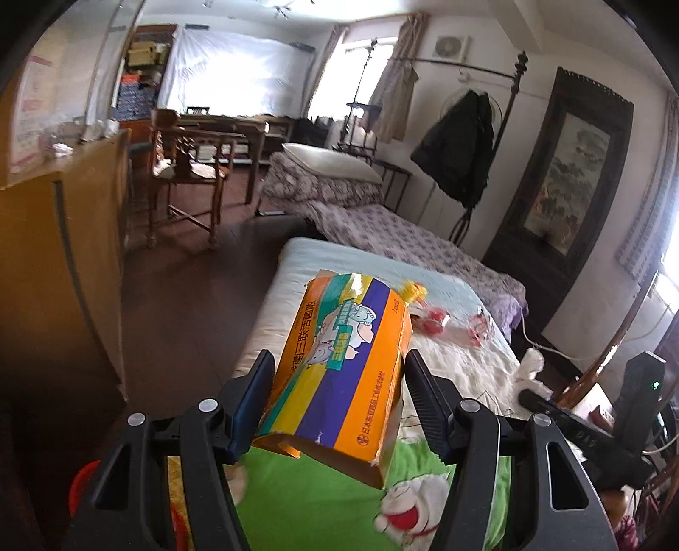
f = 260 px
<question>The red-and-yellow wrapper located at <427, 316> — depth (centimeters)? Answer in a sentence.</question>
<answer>The red-and-yellow wrapper located at <427, 316> is at a depth of 42.1 cm.</answer>
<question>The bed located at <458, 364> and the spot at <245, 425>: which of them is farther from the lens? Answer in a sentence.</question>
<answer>Comparing how far the bed located at <458, 364> and the spot at <245, 425> are from the camera, the farther is the bed located at <458, 364>.</answer>
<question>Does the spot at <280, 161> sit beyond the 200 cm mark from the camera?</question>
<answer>No</answer>
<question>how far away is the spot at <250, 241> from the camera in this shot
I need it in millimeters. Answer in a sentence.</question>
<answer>The estimated depth of the spot at <250, 241> from the camera is 1595 mm.</answer>
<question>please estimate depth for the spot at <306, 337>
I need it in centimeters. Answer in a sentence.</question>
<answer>From the lens, the spot at <306, 337> is about 11.2 cm away.</answer>
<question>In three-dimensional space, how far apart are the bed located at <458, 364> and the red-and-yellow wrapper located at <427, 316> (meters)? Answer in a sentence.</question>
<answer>A string stretched from the bed located at <458, 364> to the red-and-yellow wrapper located at <427, 316> would measure 0.099 m.</answer>
